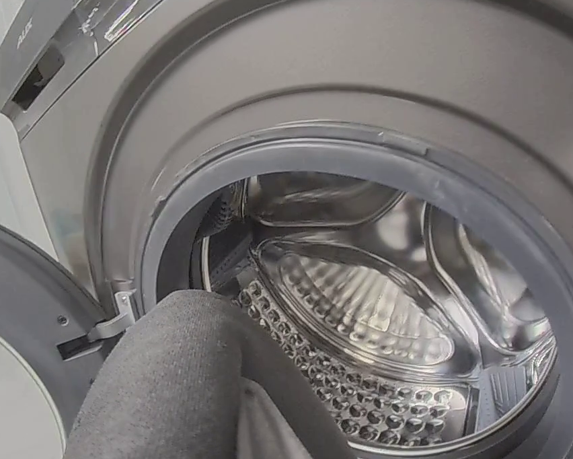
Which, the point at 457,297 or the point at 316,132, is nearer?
the point at 316,132

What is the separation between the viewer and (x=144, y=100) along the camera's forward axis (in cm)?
20.6

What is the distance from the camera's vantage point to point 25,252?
0.850 feet

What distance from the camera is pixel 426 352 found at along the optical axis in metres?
0.506

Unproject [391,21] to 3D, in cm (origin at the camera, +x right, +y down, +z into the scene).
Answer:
(4.6, -8.3, 12.9)

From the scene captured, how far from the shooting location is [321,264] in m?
0.559

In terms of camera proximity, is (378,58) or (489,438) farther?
(489,438)

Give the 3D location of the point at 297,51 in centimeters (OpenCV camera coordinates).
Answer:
(0.8, -8.3, 15.3)

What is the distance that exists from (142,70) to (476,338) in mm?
515

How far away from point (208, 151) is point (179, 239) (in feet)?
0.284

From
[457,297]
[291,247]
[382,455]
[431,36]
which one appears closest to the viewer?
[431,36]

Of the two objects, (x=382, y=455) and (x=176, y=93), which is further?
(x=382, y=455)

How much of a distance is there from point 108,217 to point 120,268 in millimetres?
52

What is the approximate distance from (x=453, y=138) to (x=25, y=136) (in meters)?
0.391

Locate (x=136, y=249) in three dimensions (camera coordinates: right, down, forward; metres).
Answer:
(-0.123, 0.018, 0.271)

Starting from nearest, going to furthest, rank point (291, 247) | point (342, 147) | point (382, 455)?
1. point (342, 147)
2. point (382, 455)
3. point (291, 247)

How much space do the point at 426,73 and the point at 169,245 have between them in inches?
7.84

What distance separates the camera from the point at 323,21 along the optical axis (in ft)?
0.460

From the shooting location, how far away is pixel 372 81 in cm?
14.6

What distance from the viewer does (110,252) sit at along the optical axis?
0.296 m

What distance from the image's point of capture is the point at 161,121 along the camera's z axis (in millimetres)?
209

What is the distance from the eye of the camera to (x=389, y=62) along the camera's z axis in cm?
13.8

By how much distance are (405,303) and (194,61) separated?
443 millimetres
